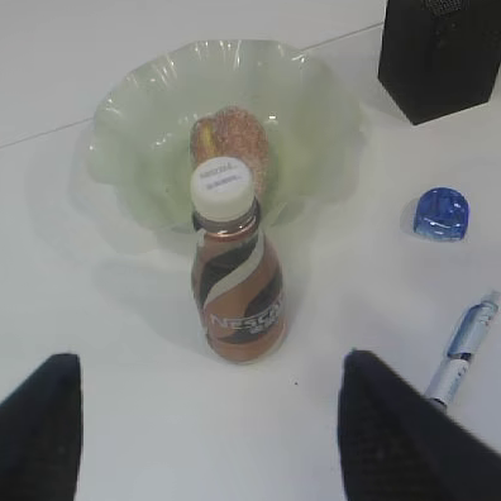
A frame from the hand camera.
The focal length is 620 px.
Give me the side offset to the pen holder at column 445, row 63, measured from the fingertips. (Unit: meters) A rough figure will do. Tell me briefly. 0.19m right, more or less.
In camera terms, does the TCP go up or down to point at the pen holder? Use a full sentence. It has to go up to point at the pen holder.
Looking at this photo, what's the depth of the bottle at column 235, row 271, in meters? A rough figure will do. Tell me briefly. Its depth is about 0.34m.
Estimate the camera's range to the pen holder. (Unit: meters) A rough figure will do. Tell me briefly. I'd estimate 0.49m.
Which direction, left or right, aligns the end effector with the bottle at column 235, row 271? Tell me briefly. The bottle at column 235, row 271? right.
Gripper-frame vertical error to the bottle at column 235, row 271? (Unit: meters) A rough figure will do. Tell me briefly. It's 0.07m down.
